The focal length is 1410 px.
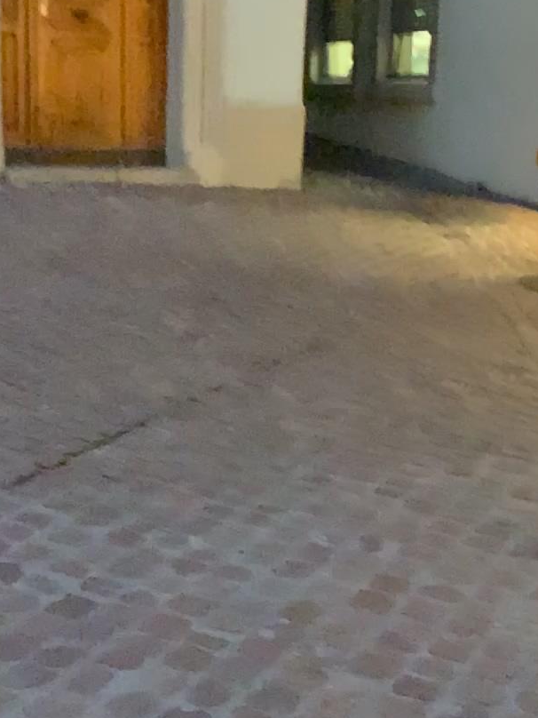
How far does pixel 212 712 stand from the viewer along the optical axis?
250 centimetres

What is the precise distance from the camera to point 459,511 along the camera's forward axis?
3.56m

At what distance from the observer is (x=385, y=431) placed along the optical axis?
415 centimetres

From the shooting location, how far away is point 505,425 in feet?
14.1

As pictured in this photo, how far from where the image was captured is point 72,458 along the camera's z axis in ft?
12.0

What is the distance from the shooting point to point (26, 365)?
441 cm

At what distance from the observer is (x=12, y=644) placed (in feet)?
8.72

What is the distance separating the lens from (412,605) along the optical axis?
3013mm

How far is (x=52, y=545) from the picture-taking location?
312 centimetres
